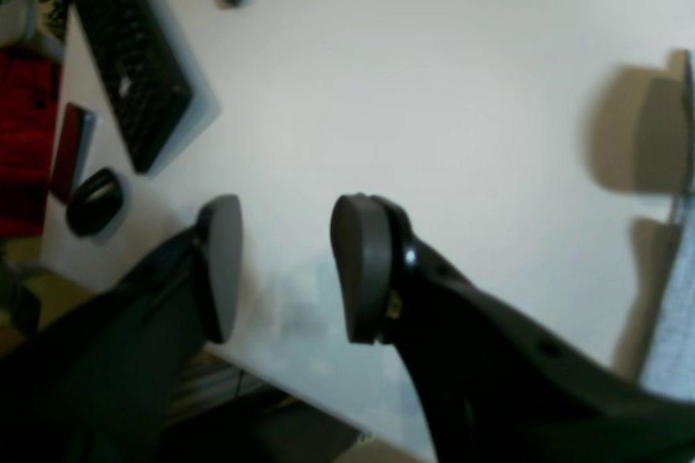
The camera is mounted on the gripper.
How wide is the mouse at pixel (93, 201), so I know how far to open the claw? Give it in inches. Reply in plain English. In reality, the mouse at pixel (93, 201) is 2.2 in wide.
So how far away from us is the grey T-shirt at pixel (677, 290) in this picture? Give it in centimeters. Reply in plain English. Along the camera's viewing axis, the grey T-shirt at pixel (677, 290) is 16.4 cm out.
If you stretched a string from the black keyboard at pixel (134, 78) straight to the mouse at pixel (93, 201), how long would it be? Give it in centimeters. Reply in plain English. As the crow flies, the black keyboard at pixel (134, 78) to the mouse at pixel (93, 201) is 15.3 cm.
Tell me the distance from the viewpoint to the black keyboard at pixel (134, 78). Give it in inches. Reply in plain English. From the lens, the black keyboard at pixel (134, 78) is about 14.9 in away.
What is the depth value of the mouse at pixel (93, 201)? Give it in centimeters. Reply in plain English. The z-distance from the camera to the mouse at pixel (93, 201) is 41.9 cm.
